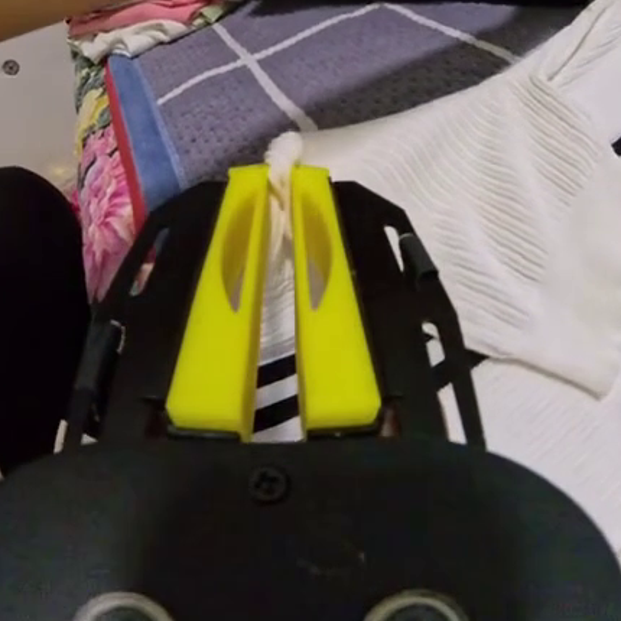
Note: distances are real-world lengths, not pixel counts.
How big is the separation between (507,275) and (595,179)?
88 mm

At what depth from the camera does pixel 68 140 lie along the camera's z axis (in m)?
1.061

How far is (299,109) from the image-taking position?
0.953 feet

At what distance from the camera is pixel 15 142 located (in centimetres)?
97.0

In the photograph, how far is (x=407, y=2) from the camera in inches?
13.21

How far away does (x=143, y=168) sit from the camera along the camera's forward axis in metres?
0.300

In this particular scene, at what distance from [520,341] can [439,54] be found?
250 mm

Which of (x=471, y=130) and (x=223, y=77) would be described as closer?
(x=471, y=130)

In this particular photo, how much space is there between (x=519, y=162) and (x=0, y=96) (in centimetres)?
130.9

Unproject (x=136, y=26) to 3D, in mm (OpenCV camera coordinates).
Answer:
(-239, -362, 412)

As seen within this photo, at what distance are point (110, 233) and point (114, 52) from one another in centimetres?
35.0

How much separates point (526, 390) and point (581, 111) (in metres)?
0.172

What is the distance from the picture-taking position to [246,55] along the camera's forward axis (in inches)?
13.92

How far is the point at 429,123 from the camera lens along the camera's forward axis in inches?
9.84

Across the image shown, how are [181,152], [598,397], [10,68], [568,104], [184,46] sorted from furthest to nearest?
[10,68]
[184,46]
[181,152]
[568,104]
[598,397]

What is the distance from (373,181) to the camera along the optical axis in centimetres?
23.9

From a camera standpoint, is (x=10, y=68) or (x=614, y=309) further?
(x=10, y=68)

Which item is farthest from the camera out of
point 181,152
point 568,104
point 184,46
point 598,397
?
point 184,46

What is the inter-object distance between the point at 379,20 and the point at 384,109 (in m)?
0.154

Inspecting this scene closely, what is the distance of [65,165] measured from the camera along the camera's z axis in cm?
111.3

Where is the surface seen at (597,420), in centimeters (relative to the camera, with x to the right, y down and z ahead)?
(12.5, 5.9, 15.9)

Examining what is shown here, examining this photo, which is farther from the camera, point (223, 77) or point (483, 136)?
point (223, 77)

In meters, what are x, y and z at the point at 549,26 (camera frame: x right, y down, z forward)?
(0.228, -0.238, 0.267)
